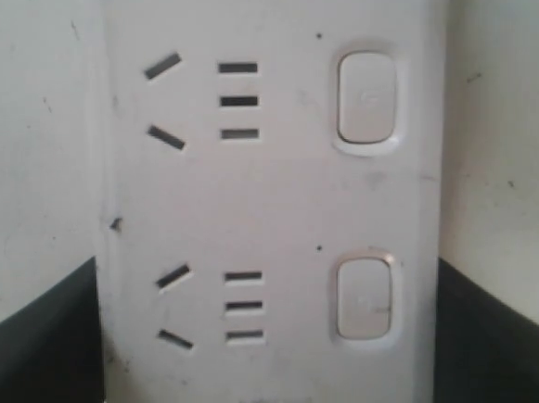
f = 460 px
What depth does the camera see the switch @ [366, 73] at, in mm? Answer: 81 millimeters, roughly.
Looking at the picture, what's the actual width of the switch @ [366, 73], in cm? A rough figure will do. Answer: roughly 1 centimeter
